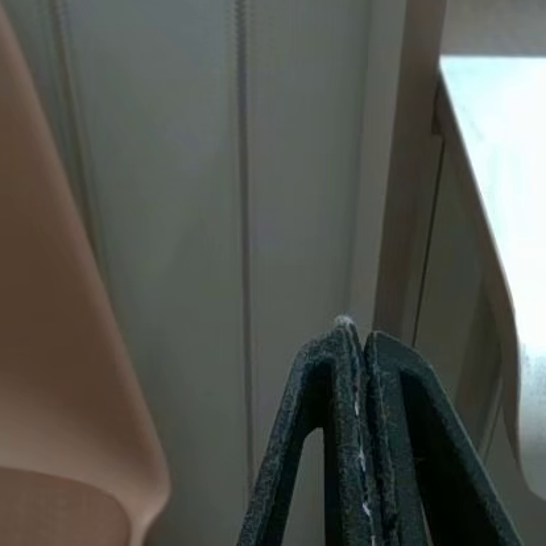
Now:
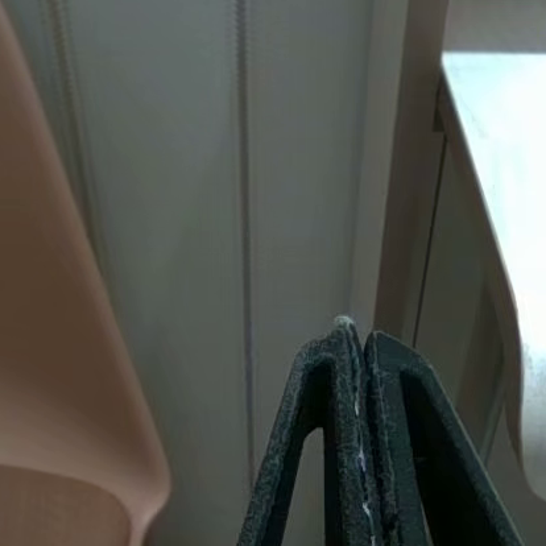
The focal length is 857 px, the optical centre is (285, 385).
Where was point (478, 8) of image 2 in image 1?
[475, 12]
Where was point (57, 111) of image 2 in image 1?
[57, 114]
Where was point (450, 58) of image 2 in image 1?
[448, 62]
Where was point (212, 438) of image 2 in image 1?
[212, 440]
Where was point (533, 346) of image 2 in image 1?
[530, 345]
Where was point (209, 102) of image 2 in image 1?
[208, 105]
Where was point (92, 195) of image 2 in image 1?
[92, 198]
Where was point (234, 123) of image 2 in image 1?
[233, 126]
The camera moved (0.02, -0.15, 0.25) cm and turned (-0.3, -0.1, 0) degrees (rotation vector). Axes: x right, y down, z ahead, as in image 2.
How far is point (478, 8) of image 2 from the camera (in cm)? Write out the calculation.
Same point in image 1: (475, 12)
Lens distortion: small
With the camera's turn undone = (475, 12) rotated by (0.3, 0.1, 0) degrees = (477, 7)
Disparity in x = 477 − 478 = -1 px, too small to triangulate
Depth ≈ 42.0 cm
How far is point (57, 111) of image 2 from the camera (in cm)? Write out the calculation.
Same point in image 1: (57, 114)
Lens distortion: small
With the camera's turn undone = (57, 114) rotated by (0.3, 0.1, 0) degrees = (58, 109)
Disparity in y = 109 − 111 = -2 px, too small to triangulate
Depth ≈ 61.2 cm
